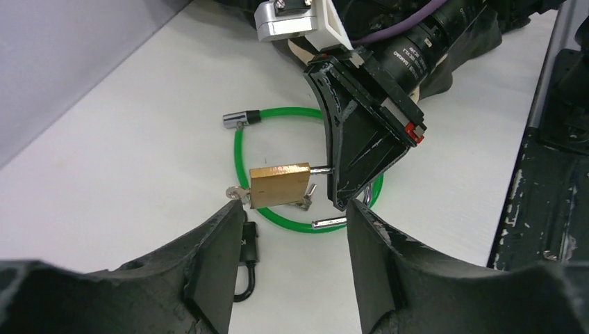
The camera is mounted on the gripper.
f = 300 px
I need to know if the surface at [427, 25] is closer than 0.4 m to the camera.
yes
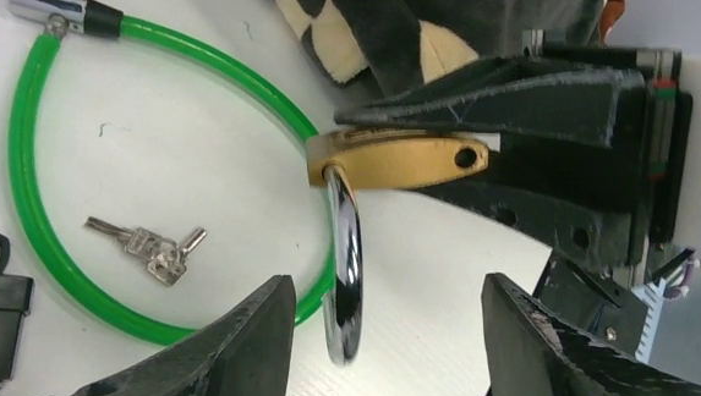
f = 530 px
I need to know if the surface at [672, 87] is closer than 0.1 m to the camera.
no
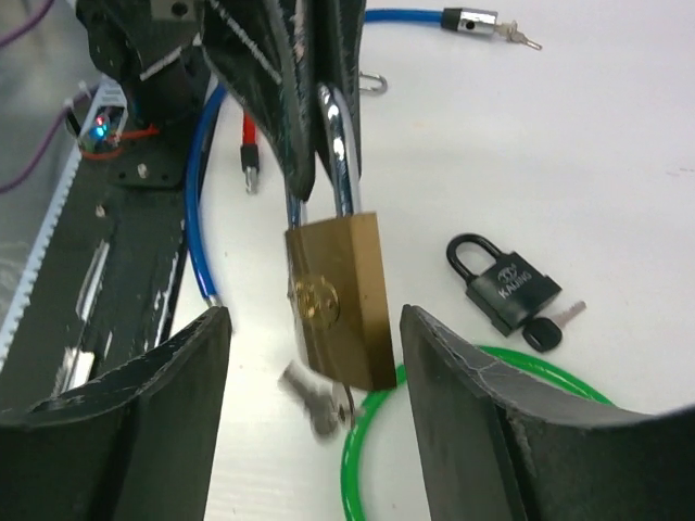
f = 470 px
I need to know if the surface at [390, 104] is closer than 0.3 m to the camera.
no
